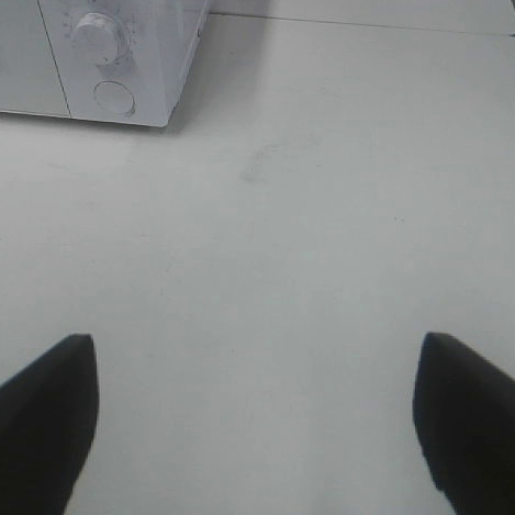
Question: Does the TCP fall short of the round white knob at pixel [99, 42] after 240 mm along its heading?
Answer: yes

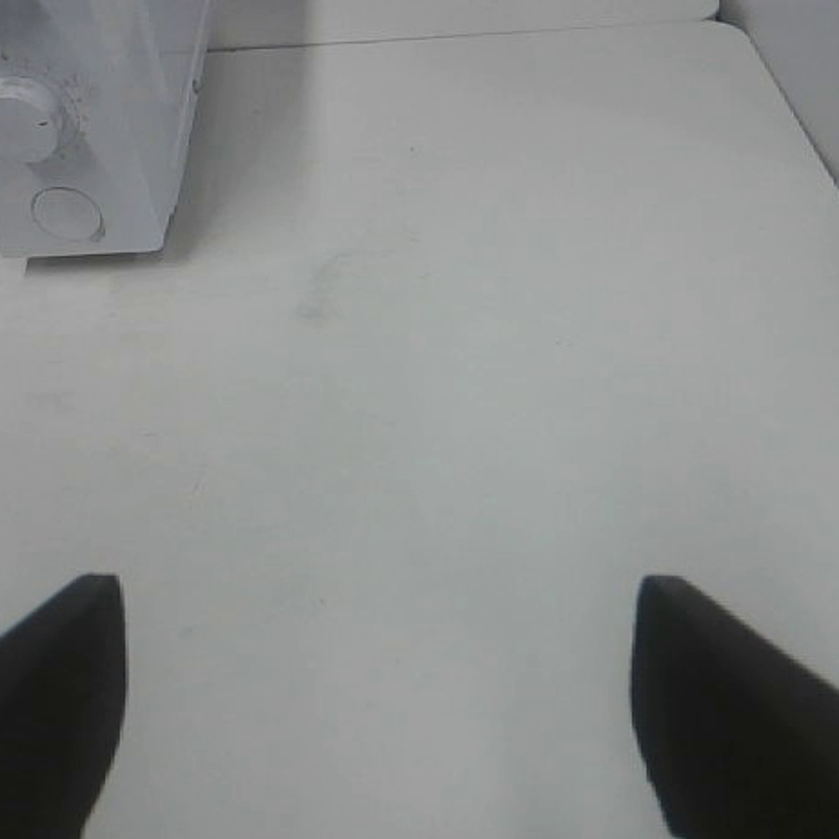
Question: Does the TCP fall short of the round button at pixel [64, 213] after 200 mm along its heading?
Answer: yes

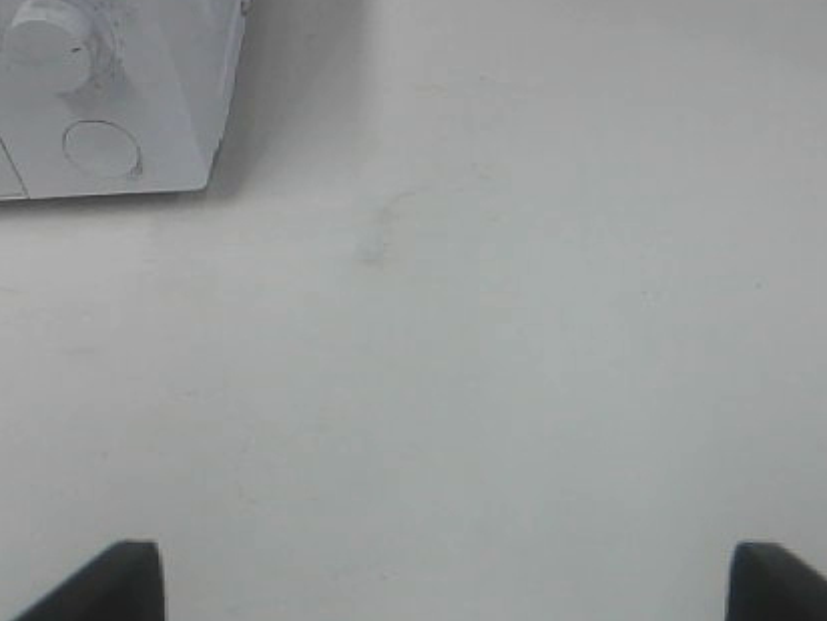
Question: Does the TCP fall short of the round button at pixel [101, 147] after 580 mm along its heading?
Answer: no

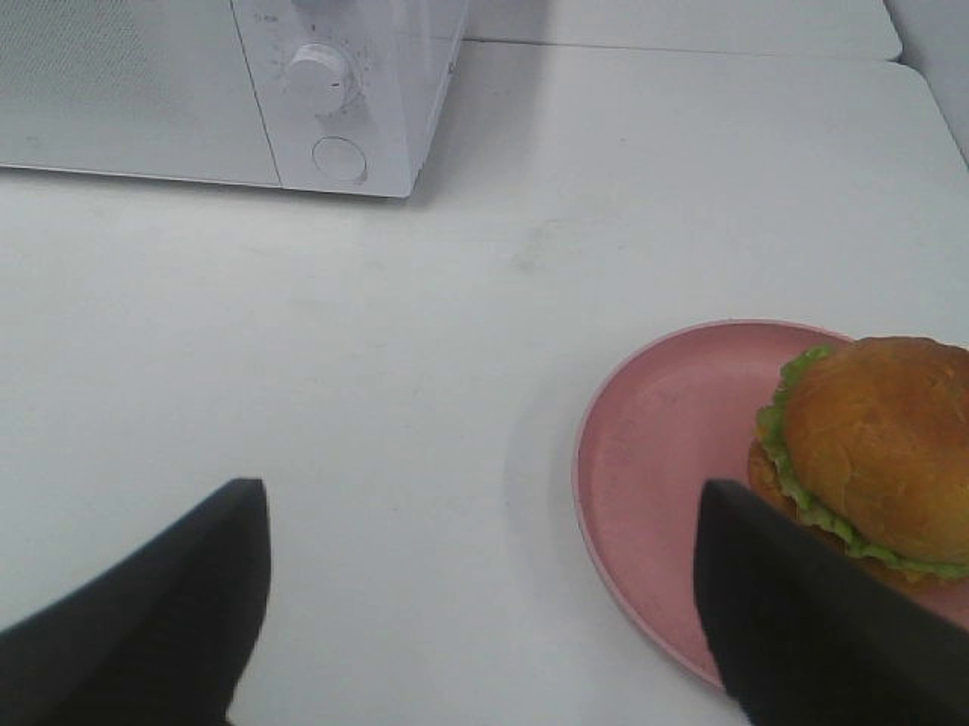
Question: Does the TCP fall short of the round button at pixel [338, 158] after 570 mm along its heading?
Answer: no

